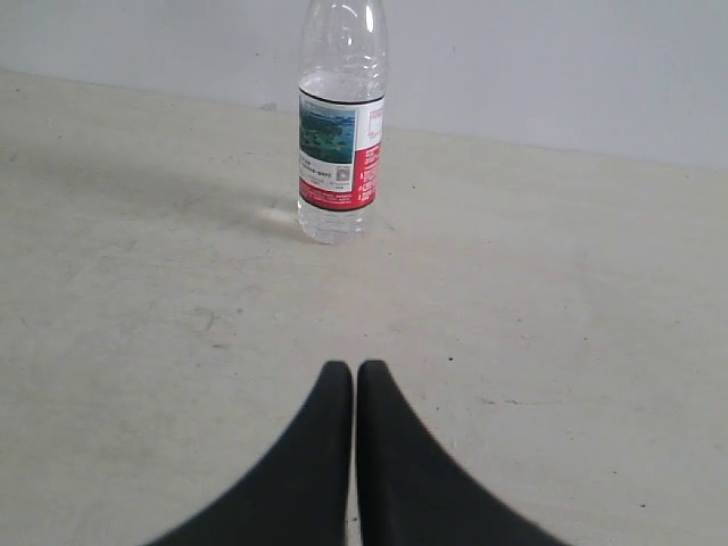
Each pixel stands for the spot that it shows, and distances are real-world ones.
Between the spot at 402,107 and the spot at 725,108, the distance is 34.1 centimeters.
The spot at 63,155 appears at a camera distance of 56.1 centimeters.
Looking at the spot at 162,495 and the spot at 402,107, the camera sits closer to the spot at 162,495.
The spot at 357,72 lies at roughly 39.6 centimeters from the camera.
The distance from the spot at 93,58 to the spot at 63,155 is 20.6 centimeters.
